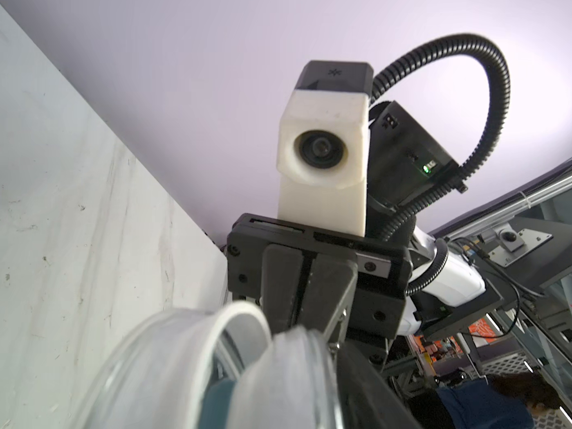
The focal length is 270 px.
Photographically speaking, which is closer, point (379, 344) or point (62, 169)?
point (379, 344)

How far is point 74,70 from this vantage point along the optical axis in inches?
20.50

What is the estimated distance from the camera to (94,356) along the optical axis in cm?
31.3

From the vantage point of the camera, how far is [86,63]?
51.6cm

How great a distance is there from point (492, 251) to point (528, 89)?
0.353m

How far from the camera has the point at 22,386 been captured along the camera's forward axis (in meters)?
0.245

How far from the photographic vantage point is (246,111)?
0.583m

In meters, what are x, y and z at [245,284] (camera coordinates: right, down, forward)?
(-0.026, 0.040, 0.171)

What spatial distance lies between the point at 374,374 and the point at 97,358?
365 mm

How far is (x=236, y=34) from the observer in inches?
20.20

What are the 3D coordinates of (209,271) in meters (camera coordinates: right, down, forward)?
(-0.169, 0.115, 0.592)

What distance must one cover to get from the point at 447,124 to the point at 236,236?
0.630 meters

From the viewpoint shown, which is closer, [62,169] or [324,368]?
[324,368]

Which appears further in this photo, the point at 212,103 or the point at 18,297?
the point at 212,103

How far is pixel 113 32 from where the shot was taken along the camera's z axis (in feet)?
1.627

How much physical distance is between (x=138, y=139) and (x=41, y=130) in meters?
0.221

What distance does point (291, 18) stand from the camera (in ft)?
1.661

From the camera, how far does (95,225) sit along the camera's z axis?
0.390m

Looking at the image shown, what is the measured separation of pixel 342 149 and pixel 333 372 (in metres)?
0.076

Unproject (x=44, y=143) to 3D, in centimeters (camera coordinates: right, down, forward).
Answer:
(-35.9, -9.9, 37.7)

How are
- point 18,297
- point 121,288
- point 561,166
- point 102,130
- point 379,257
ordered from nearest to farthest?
point 379,257 → point 18,297 → point 121,288 → point 102,130 → point 561,166

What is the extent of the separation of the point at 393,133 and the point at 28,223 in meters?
0.408

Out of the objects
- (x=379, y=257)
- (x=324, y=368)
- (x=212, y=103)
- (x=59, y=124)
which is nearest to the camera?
(x=324, y=368)
